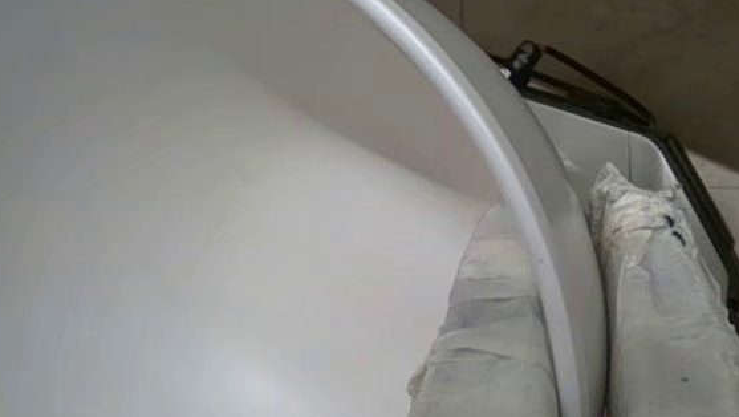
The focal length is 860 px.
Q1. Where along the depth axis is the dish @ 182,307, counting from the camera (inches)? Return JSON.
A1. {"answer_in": 6.8}

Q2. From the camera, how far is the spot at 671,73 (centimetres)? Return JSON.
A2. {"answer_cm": 99.8}

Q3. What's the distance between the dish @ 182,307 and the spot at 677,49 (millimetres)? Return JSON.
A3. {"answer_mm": 937}

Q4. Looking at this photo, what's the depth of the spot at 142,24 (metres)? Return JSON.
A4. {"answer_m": 0.143}

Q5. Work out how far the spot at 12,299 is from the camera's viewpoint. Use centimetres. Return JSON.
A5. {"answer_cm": 16.2}

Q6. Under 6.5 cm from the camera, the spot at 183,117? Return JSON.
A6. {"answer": false}

